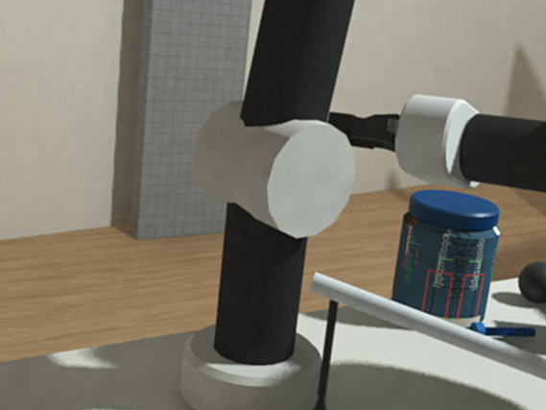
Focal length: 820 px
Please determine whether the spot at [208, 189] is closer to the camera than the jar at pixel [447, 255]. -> yes
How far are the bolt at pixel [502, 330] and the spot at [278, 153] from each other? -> around 317 millimeters
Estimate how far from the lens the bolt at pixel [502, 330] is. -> around 676 millimeters
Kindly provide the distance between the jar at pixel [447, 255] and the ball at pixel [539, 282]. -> around 141 millimeters
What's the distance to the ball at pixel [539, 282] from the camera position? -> around 753 millimeters
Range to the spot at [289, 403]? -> around 511 millimeters
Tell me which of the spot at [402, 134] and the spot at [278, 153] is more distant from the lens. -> the spot at [402, 134]
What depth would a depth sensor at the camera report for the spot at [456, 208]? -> around 670 millimeters
